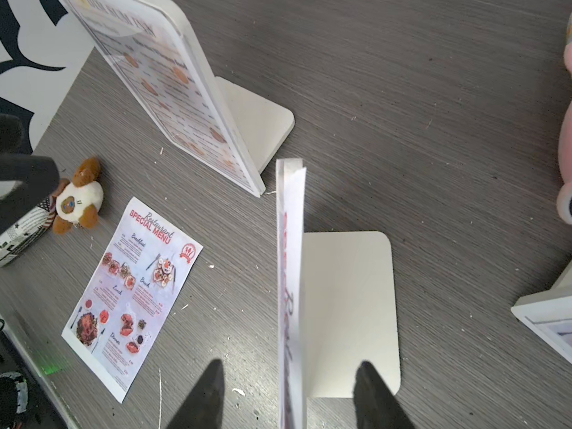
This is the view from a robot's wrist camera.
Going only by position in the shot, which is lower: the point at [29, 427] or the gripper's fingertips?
The point at [29, 427] is lower in the shot.
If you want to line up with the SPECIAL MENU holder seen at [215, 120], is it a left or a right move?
Left, I think.
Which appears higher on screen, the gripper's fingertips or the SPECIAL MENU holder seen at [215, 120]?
The SPECIAL MENU holder seen at [215, 120] is higher in the shot.
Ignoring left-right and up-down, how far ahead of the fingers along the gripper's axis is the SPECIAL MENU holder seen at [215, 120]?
Still 19.6 centimeters.
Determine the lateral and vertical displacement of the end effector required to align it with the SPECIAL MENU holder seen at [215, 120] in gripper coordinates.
Move the gripper 7.4 centimeters to the left and 3.3 centimeters up.
